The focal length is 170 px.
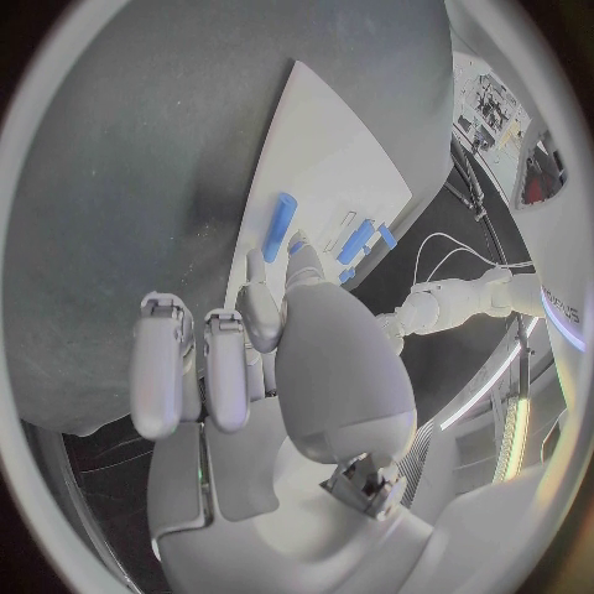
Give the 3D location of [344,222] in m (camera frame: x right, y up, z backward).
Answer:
(0.063, 0.070, -0.182)

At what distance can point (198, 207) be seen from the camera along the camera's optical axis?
0.09 m

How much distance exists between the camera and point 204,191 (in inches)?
3.29

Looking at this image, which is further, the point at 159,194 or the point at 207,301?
the point at 207,301

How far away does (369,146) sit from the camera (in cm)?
12.5

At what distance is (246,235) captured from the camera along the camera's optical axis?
12.9cm

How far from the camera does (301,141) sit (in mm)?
91

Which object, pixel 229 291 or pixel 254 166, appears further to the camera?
pixel 229 291

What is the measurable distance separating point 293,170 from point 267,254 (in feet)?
0.20

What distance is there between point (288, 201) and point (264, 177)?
0.02 m

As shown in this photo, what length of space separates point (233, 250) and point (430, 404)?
1244 millimetres

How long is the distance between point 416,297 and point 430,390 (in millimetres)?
779

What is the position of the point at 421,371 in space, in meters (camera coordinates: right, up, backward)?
(0.773, -0.359, -0.772)

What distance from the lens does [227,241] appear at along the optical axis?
0.13 meters

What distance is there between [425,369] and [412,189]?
34.75 inches

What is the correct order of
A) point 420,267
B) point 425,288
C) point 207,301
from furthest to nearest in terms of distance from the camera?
point 420,267, point 425,288, point 207,301

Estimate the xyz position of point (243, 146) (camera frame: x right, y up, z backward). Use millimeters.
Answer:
(-27, 68, -78)

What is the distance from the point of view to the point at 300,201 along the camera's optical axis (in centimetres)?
13.4

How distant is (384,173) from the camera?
175 mm

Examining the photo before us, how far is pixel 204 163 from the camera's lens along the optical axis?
7.2 cm

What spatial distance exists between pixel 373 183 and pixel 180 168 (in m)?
0.21

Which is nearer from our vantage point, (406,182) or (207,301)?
(207,301)

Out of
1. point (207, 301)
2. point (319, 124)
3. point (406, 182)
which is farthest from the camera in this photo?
point (406, 182)
